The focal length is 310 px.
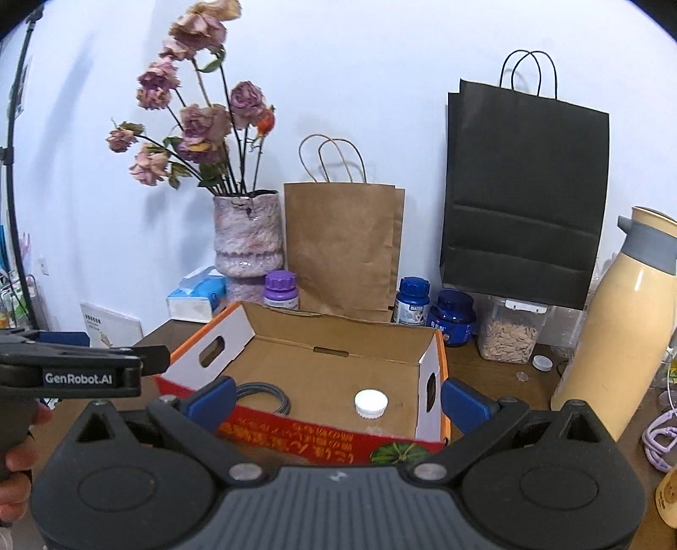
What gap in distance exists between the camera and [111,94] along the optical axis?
1.903ft

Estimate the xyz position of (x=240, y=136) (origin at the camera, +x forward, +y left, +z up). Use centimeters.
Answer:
(53.5, 19.6, 33.2)

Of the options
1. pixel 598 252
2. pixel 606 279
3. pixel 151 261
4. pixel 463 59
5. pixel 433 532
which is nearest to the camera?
pixel 433 532

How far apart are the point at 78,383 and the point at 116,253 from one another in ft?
2.96

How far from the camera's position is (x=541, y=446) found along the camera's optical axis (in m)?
0.06

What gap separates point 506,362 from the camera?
0.49 meters

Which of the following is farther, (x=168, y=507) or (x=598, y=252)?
(x=598, y=252)

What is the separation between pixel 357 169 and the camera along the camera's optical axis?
21.26 inches

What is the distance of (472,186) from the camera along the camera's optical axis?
15.86 inches

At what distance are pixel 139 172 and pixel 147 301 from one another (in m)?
0.54

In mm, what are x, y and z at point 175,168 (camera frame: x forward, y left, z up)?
(462, 289, 241)

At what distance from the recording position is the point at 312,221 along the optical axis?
537mm

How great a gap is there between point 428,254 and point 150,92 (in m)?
0.60

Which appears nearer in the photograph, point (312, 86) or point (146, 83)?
point (146, 83)

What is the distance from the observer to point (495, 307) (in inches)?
18.23

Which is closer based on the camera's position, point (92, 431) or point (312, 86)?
point (92, 431)

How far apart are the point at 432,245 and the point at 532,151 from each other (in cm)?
25.8

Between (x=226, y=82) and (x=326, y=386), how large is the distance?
636mm

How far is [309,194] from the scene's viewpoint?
52.1 centimetres

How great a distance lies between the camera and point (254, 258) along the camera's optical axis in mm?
539

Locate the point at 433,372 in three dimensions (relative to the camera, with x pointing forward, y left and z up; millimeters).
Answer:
(398, -123, -88)

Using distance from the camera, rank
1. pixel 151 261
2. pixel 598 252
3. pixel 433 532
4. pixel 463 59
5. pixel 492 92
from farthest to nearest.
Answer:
pixel 151 261
pixel 598 252
pixel 463 59
pixel 492 92
pixel 433 532

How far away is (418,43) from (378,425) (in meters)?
0.63
